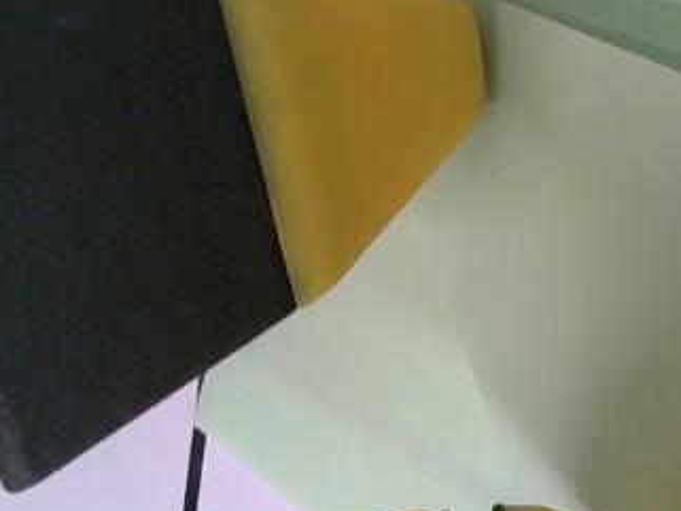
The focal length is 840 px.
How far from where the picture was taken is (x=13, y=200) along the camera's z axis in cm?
7.3

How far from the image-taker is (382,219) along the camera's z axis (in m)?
0.093

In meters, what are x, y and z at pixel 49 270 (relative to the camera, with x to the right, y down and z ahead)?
(-0.025, 0.001, 0.076)

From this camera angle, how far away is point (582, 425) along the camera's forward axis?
11.3 cm

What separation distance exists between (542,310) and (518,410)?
0.053 feet

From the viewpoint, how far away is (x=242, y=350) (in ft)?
0.518

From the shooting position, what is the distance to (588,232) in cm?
10.7

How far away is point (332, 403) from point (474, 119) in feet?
0.199

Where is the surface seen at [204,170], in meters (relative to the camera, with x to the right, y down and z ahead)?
(-0.012, -0.008, 0.080)

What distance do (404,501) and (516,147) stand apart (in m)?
0.062

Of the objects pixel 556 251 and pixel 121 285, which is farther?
pixel 556 251

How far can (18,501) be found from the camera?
0.227m

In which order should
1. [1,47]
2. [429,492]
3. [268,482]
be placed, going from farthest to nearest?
[268,482], [429,492], [1,47]

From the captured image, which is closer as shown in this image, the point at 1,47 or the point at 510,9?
the point at 1,47

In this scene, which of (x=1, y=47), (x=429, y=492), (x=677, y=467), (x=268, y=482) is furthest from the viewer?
(x=268, y=482)

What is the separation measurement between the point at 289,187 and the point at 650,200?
0.154 ft

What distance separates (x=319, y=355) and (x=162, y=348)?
63 mm

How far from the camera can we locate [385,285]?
132 millimetres

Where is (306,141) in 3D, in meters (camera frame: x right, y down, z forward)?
(-0.003, -0.011, 0.083)

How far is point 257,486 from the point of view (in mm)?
162

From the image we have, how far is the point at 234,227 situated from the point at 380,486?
0.073m

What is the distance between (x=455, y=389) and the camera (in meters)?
0.127
